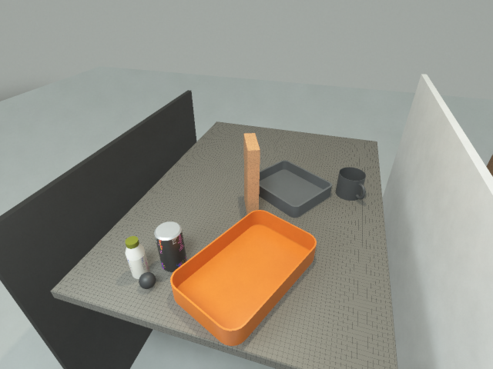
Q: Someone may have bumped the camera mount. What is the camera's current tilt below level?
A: Approx. 35°.
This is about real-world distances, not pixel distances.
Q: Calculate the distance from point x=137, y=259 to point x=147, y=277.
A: Approx. 5.0 cm.
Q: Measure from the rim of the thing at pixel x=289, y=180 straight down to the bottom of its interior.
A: Approx. 3.7 cm.
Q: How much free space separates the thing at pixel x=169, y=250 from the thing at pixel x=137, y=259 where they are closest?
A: Approx. 3.1 cm.
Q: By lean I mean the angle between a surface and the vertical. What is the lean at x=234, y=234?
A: Approx. 1°.
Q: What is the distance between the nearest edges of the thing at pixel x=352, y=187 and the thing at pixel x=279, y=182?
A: Approx. 2.1 cm.
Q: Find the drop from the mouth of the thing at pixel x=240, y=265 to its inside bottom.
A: Approx. 5.3 cm.
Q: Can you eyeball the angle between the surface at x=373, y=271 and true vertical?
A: Approx. 90°.
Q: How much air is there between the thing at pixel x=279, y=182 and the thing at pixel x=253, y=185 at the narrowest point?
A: Approx. 2.3 cm.
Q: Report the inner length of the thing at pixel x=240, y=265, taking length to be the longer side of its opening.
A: Approx. 34.0 cm.
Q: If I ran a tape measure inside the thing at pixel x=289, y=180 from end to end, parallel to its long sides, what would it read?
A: Approx. 21.8 cm.
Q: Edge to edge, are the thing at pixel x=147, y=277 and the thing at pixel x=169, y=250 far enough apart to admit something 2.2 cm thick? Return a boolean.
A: True
